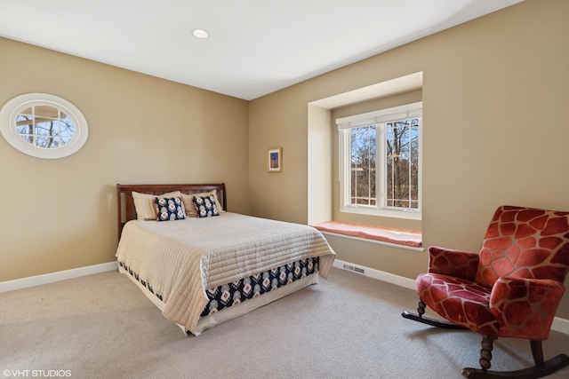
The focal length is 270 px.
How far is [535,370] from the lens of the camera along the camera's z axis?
1638mm

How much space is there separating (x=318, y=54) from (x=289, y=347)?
301 centimetres

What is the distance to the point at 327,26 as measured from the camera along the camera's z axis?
256 cm

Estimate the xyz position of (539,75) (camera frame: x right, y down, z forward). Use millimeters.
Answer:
(2037, -910, 2146)

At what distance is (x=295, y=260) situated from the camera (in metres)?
2.72

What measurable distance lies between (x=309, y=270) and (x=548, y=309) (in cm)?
188

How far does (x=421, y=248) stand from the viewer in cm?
284

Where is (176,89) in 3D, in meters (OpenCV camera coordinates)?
(-1.64, -1.53, 4.08)

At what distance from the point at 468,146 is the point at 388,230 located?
4.76 ft

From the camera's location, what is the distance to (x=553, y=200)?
2.11 m

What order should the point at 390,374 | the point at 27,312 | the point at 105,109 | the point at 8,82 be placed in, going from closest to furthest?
1. the point at 390,374
2. the point at 27,312
3. the point at 8,82
4. the point at 105,109

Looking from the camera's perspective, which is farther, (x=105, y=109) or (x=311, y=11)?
(x=105, y=109)

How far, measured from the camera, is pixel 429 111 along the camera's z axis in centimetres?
276

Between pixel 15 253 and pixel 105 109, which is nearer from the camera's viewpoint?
pixel 15 253

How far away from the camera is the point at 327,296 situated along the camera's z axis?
108 inches

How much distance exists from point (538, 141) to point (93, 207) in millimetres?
4671

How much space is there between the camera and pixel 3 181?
2.83 m

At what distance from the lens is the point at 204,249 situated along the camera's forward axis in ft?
7.02

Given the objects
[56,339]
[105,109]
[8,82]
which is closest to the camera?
[56,339]

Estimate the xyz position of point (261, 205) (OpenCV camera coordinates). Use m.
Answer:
(-0.40, 0.29, 4.79)

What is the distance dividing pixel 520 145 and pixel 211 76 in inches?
143

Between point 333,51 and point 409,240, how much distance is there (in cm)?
230

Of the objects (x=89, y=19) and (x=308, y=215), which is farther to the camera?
(x=308, y=215)
